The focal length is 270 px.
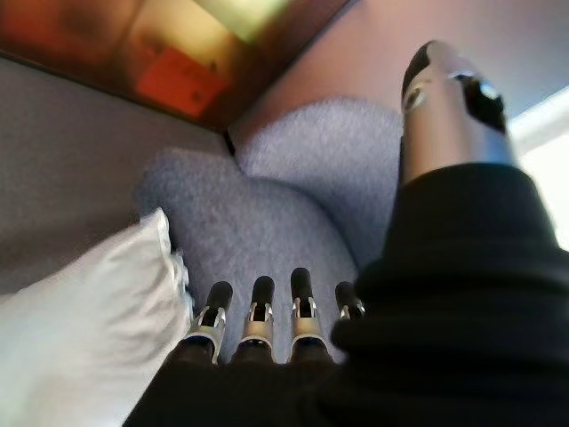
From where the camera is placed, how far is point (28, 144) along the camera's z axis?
697 millimetres

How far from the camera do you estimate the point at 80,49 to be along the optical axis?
0.841m

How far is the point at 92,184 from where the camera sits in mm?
778

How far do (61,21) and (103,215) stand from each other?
56.5 centimetres

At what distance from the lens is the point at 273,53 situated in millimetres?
1147

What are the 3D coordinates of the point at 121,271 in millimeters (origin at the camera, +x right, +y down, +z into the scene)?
(-235, 75, 399)

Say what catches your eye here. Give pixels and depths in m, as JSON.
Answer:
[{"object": "cushion", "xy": [81, 330], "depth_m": 0.368}]

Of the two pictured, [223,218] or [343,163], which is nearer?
[223,218]

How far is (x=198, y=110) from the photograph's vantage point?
1242mm

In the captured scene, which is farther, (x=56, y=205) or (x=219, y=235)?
(x=56, y=205)

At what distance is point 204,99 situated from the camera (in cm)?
120.2

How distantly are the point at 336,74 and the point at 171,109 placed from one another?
71.2 centimetres

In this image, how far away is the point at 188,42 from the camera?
967 mm

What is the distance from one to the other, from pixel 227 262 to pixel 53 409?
30.0 cm

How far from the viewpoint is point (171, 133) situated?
3.652ft

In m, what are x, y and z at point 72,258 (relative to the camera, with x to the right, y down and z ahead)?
(-0.501, 0.091, 0.653)

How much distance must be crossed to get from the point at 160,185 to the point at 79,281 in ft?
0.647

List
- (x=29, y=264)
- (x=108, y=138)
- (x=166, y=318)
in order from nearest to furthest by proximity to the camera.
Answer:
(x=166, y=318) → (x=29, y=264) → (x=108, y=138)
